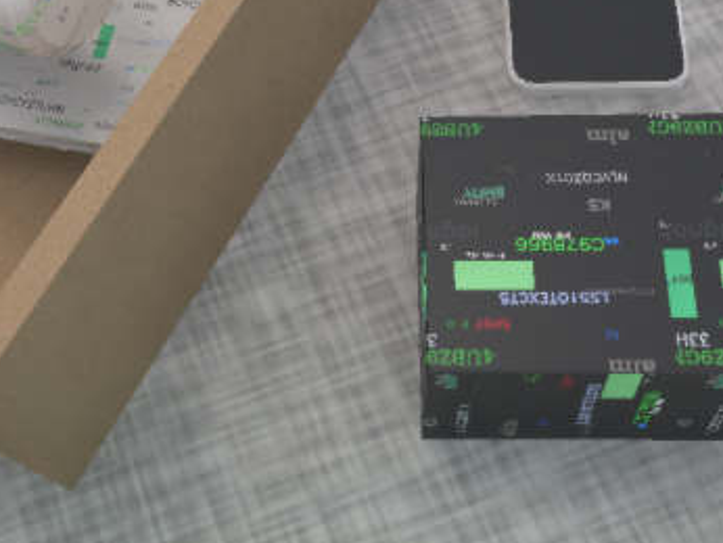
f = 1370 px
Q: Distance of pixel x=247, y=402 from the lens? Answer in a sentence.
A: From the viewpoint of this photo, pixel x=247, y=402 is 53 cm away.
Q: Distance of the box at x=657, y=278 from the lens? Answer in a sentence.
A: From the viewpoint of this photo, the box at x=657, y=278 is 47 cm away.
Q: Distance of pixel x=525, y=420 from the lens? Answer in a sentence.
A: From the viewpoint of this photo, pixel x=525, y=420 is 50 cm away.
